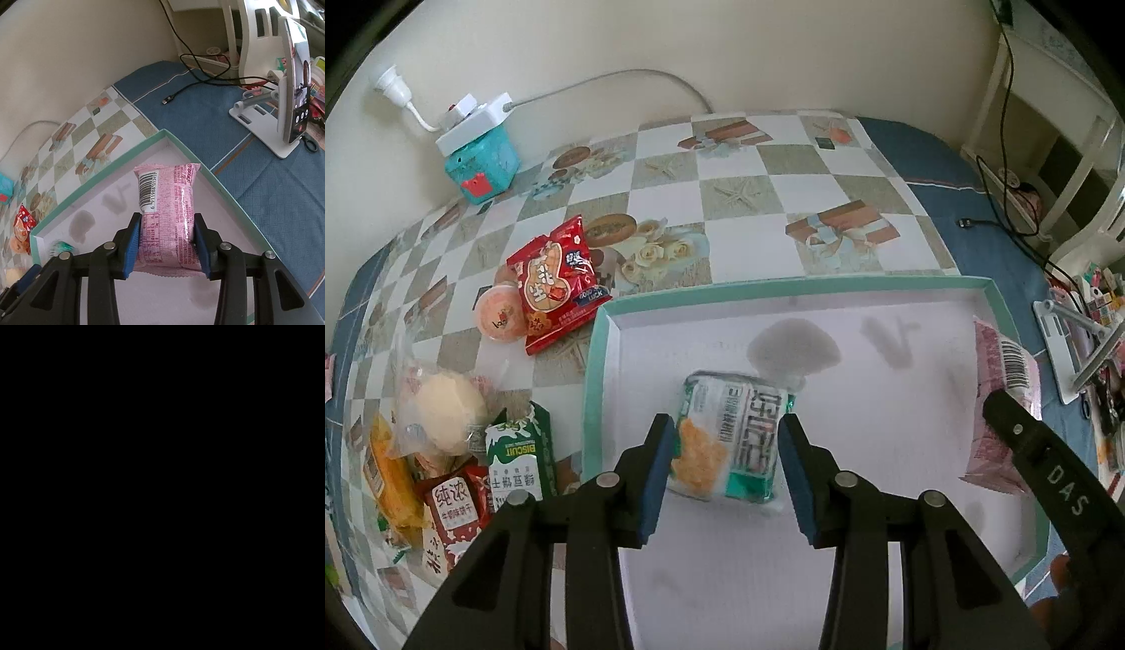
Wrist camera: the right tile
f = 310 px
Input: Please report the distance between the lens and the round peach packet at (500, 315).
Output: 17.8 cm
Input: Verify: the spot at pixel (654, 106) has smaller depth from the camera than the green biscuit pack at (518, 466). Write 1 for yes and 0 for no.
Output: 0
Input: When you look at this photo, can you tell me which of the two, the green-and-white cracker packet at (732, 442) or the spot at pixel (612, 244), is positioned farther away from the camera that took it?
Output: the spot at pixel (612, 244)
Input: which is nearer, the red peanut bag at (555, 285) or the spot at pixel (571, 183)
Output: the red peanut bag at (555, 285)
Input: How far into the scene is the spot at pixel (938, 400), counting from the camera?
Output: 16.5 cm
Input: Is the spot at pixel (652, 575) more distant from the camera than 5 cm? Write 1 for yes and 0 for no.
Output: 1
